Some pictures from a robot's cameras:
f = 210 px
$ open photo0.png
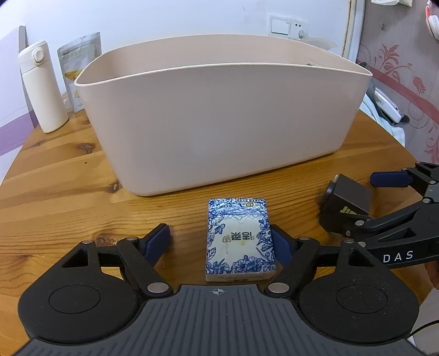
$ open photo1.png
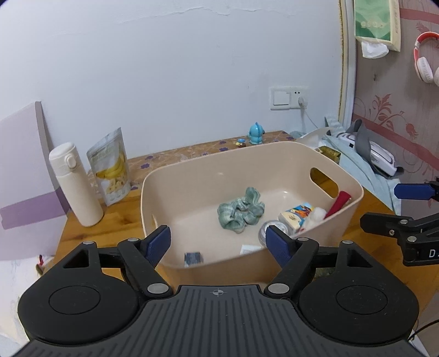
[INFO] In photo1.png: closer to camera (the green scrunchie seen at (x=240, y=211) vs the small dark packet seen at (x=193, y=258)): small dark packet
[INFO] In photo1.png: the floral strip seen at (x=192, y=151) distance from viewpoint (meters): 0.656
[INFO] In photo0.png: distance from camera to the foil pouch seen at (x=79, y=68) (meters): 0.298
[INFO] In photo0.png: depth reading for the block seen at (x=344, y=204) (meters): 0.153
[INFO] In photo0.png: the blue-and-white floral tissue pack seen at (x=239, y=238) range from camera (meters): 0.132
